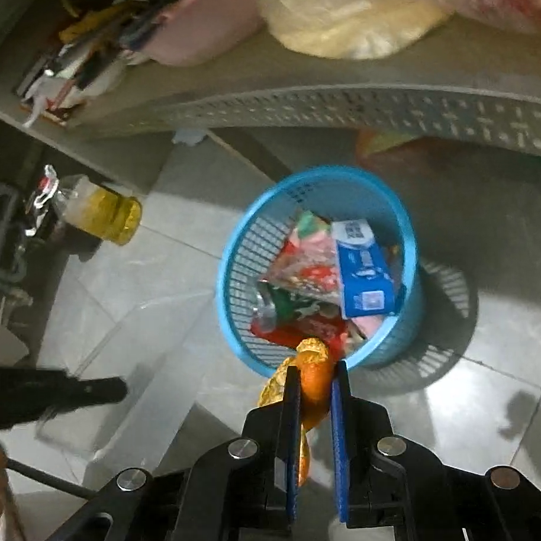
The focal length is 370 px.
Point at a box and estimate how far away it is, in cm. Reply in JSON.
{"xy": [368, 293], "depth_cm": 30.6}
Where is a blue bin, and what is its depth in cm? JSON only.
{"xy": [332, 192], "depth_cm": 44.4}
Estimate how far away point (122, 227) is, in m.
1.01
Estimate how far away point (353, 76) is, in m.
0.23
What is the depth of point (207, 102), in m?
0.34
